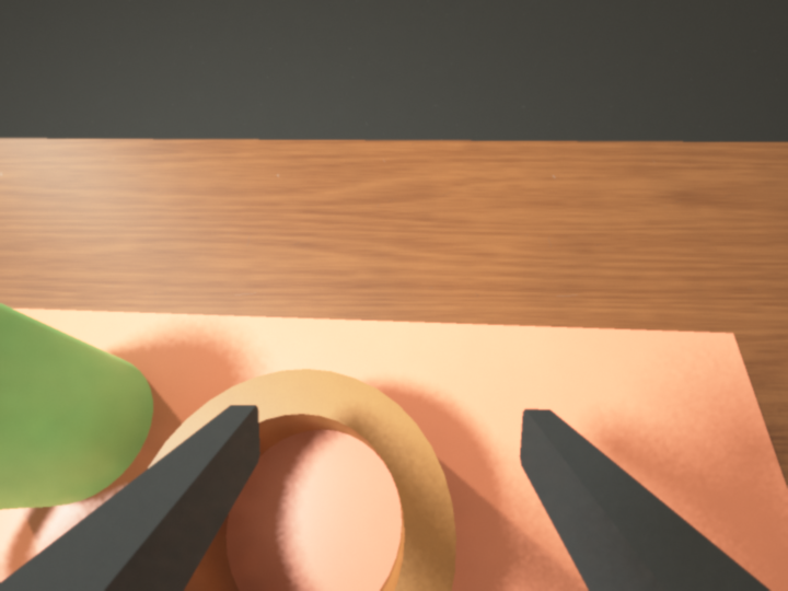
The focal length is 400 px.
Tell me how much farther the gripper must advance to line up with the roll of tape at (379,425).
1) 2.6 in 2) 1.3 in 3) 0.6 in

2)

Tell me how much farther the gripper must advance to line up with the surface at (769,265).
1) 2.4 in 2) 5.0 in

2)

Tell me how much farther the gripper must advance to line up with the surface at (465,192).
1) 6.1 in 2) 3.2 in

1)

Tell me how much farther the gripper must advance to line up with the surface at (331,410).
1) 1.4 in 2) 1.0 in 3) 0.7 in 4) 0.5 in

1)

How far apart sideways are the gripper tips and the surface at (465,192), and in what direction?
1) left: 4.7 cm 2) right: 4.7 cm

2)

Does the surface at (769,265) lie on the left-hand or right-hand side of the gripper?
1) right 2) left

1)

